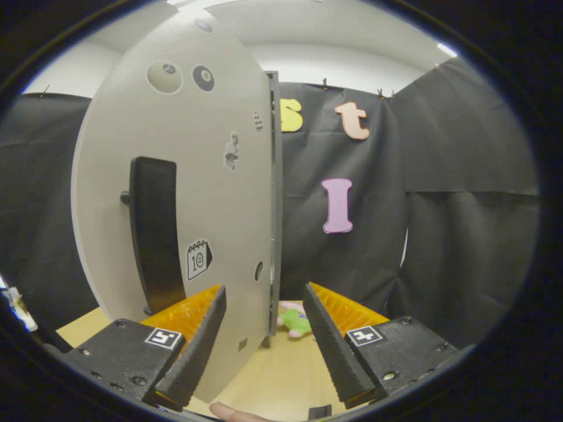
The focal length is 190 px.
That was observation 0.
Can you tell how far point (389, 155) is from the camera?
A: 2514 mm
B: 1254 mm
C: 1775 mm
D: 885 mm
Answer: D
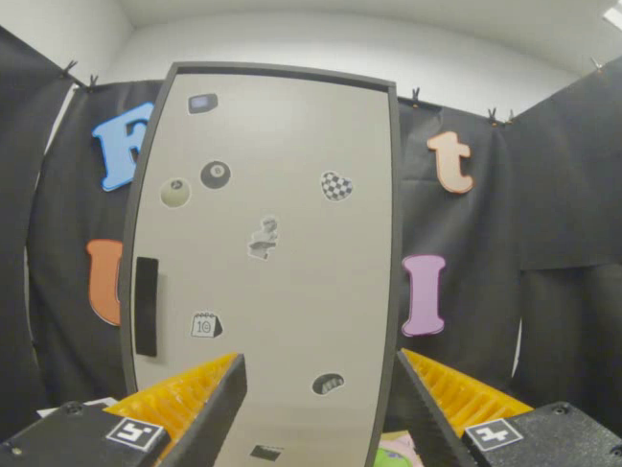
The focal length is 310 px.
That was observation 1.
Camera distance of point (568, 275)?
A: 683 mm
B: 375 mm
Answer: A
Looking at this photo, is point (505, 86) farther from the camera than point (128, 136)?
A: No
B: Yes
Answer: B
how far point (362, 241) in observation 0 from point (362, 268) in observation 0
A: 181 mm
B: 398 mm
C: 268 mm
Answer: A
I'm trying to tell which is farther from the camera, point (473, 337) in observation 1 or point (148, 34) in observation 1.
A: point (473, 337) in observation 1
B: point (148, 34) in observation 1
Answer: B
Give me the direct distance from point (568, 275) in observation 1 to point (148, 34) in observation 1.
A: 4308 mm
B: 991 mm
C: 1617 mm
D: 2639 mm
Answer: D
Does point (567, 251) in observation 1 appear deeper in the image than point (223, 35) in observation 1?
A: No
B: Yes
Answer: A
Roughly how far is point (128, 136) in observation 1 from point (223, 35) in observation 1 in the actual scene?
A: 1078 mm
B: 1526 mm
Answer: A
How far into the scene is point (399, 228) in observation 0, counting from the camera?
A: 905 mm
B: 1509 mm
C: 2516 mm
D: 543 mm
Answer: A
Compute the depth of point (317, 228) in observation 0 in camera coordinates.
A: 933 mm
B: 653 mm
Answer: A
